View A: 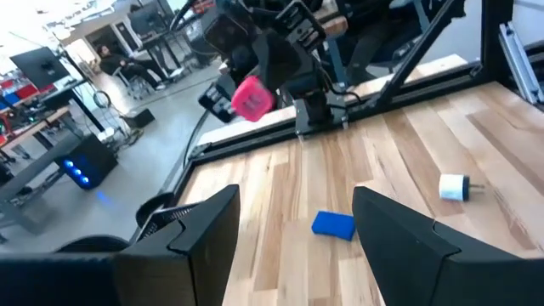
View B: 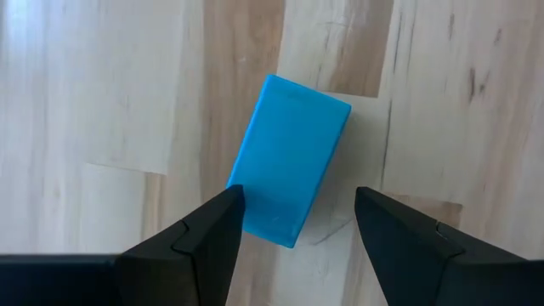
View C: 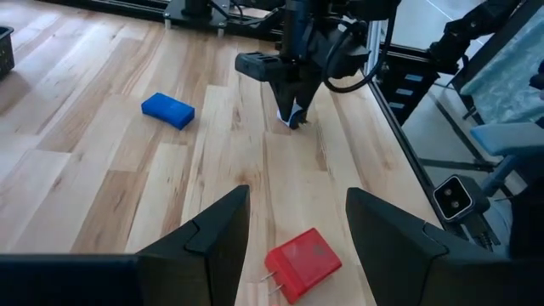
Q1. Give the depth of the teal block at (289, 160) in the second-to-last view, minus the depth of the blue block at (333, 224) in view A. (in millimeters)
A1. -309 mm

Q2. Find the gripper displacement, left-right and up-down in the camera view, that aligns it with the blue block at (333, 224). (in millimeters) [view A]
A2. 78 mm to the right, 182 mm down

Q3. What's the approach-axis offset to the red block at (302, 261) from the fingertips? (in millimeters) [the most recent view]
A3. 102 mm

